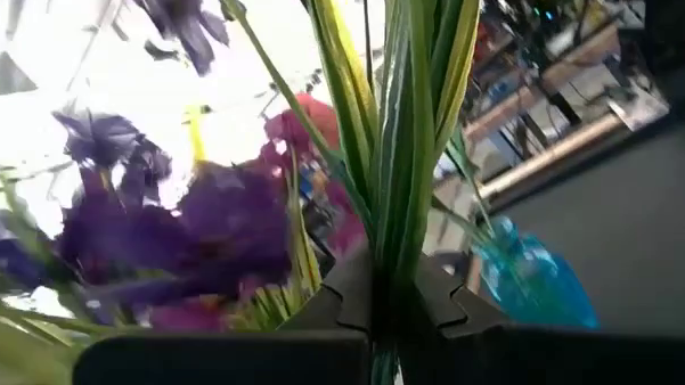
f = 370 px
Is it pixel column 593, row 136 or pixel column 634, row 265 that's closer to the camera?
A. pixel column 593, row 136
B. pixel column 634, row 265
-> B.
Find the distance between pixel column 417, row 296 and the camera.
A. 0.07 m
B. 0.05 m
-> A.
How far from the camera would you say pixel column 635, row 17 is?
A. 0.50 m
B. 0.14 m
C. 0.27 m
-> A.
